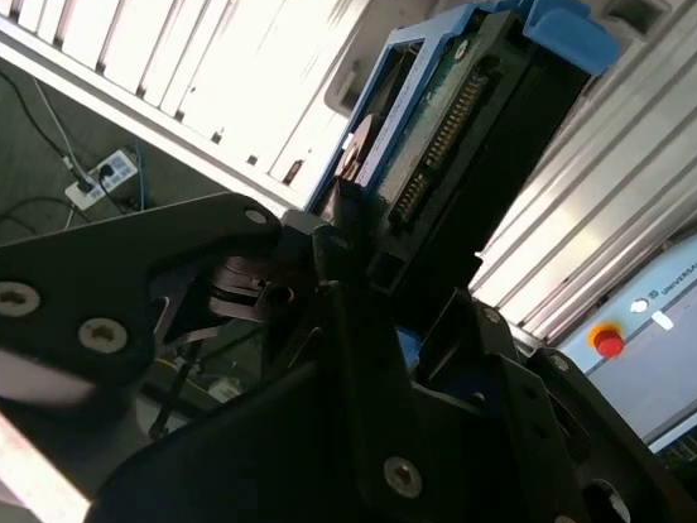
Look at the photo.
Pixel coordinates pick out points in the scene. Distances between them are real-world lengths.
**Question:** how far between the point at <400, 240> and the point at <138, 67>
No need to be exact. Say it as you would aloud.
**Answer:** Forty-four centimetres

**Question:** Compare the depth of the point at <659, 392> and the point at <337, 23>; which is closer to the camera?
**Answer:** The point at <337, 23>

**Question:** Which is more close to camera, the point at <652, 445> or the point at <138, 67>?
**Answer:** The point at <138, 67>

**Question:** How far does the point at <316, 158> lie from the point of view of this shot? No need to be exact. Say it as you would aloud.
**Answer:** Fifty centimetres

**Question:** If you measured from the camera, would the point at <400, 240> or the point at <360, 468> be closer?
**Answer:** The point at <360, 468>

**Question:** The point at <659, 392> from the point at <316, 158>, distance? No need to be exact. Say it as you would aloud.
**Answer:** Forty-nine centimetres

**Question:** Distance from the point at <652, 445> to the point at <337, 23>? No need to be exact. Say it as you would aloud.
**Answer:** Sixty-three centimetres

